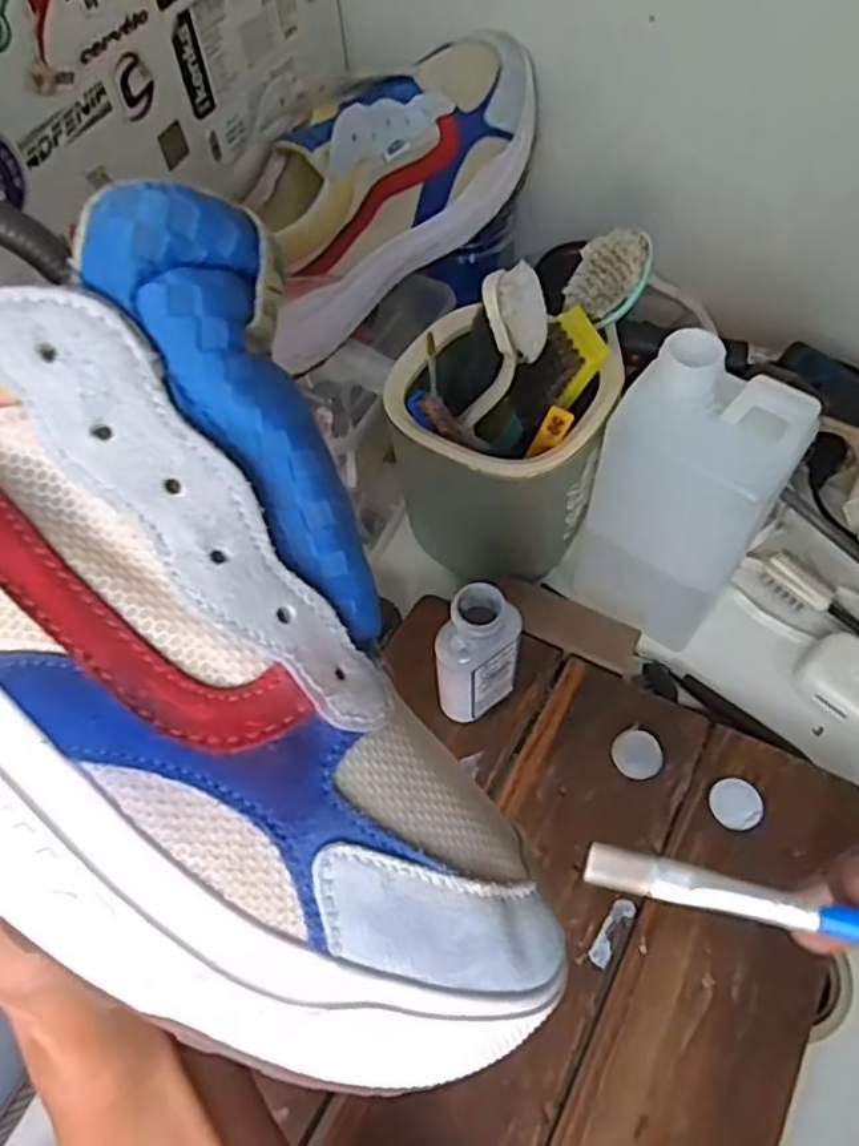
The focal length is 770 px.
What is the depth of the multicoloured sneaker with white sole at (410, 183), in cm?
49.8
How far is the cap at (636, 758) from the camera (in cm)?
43.2
